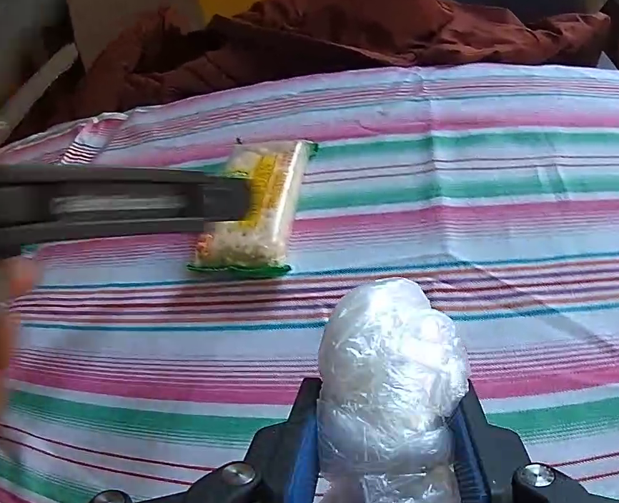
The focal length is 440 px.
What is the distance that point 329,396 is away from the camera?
105mm

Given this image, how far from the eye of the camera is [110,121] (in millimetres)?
427

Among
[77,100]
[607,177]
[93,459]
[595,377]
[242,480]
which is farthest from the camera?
[77,100]

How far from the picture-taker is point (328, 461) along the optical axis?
9.8 centimetres

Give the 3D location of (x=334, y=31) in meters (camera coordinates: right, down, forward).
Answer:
(0.019, -0.231, 0.422)

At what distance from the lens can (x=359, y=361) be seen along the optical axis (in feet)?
0.345

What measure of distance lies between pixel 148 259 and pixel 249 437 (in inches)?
5.39

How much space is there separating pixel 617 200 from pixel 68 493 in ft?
1.111

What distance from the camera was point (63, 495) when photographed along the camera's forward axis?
174mm

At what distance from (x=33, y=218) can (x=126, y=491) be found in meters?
0.141

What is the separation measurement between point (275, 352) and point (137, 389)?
0.252ft

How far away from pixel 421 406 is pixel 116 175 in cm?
9.8

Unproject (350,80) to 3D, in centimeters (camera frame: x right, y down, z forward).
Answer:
(3.0, -14.2, 34.5)

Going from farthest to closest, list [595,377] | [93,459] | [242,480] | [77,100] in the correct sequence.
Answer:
[77,100] > [93,459] > [595,377] > [242,480]

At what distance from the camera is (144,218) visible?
0.119m

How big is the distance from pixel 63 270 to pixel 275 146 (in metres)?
0.174

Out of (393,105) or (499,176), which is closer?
(499,176)

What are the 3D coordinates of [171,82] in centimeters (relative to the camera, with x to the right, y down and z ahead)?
(-16.4, -19.2, 46.3)

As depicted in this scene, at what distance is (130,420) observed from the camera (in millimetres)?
196

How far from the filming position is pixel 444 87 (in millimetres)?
308

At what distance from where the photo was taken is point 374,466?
0.091 m

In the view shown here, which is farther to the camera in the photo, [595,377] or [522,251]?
[522,251]

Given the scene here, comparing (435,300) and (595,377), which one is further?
(435,300)
